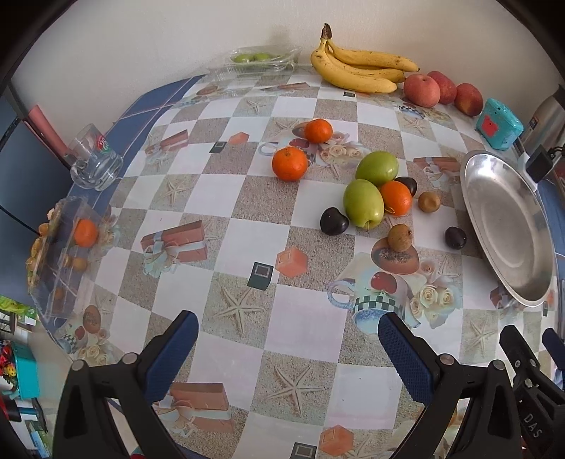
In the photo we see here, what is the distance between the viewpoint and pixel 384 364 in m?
0.162

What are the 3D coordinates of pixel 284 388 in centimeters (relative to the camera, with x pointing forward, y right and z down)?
(16.4, -0.2, 12.4)

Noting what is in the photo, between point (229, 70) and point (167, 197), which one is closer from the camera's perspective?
point (167, 197)

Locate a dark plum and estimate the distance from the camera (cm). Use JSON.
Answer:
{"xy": [333, 220], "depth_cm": 19.8}

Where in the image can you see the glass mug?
(95,162)

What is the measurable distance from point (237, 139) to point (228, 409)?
1.094ft

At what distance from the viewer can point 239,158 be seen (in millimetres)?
267

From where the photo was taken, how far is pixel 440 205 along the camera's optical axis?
8.40 inches

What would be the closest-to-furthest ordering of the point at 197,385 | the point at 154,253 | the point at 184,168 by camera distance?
the point at 197,385, the point at 154,253, the point at 184,168

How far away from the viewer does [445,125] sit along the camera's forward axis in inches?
10.41

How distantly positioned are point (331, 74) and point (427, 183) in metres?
0.264

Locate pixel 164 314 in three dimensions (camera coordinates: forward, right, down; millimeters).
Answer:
(199, -132, 71)

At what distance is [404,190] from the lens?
7.40 inches

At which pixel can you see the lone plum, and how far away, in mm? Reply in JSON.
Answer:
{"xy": [455, 238], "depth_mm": 179}

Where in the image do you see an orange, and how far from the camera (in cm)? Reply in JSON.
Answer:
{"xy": [396, 197], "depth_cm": 18.9}

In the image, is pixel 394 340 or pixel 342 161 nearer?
pixel 394 340

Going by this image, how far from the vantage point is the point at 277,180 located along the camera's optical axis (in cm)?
24.6

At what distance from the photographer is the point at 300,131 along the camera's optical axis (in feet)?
0.901

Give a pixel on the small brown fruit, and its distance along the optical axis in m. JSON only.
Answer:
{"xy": [400, 237], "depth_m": 0.182}

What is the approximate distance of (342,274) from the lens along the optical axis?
19.6 centimetres

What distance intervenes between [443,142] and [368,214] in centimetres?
23.4

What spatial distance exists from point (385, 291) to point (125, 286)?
0.296 meters
